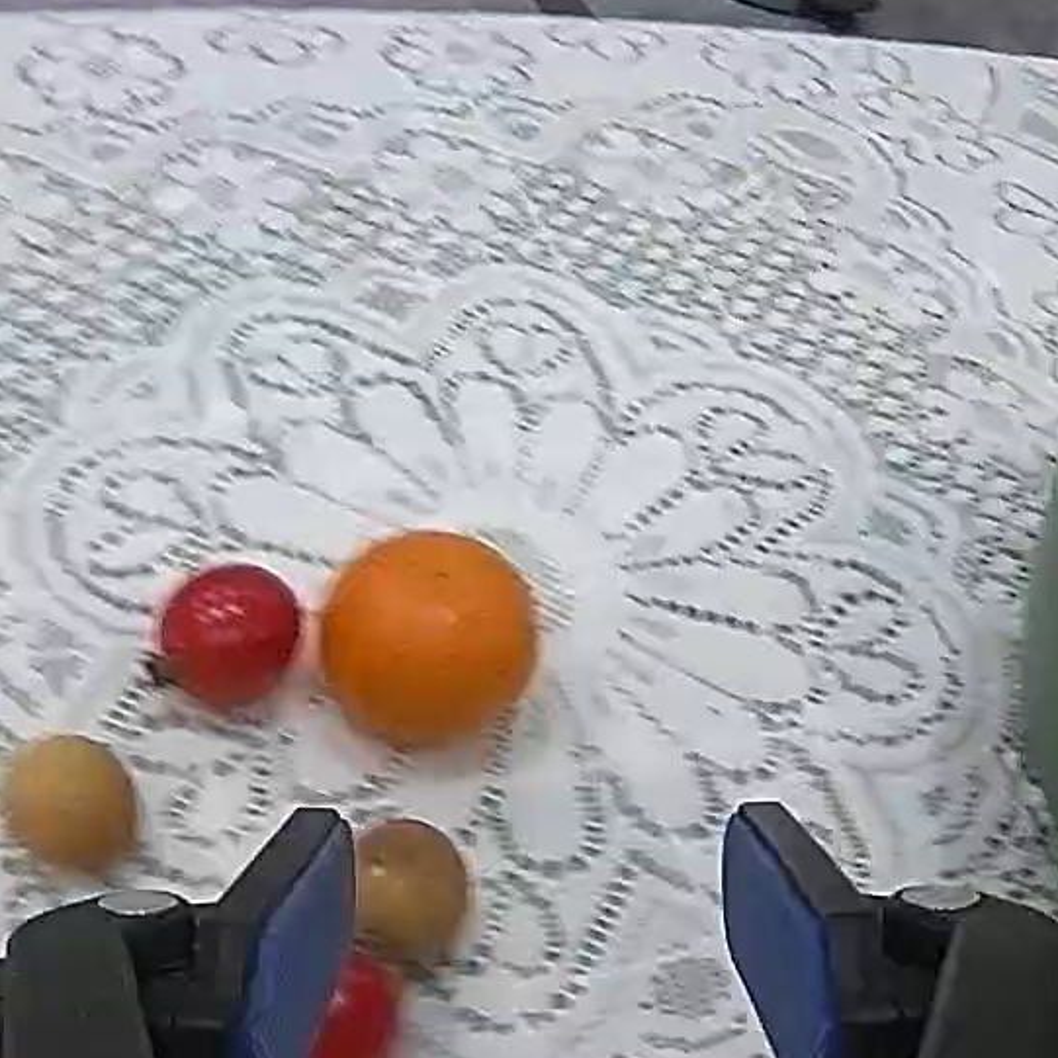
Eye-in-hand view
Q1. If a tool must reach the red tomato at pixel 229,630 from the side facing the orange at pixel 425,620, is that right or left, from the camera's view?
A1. Right

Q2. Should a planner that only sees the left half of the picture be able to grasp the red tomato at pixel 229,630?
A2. Yes

